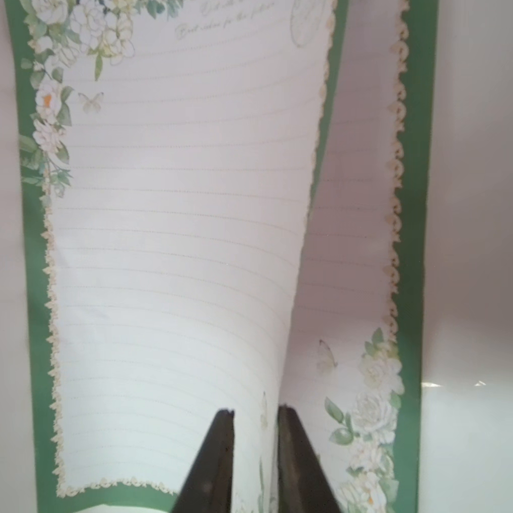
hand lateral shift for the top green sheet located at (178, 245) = Left 38 mm
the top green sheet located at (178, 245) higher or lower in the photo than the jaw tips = Higher
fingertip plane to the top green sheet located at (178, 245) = 74 mm
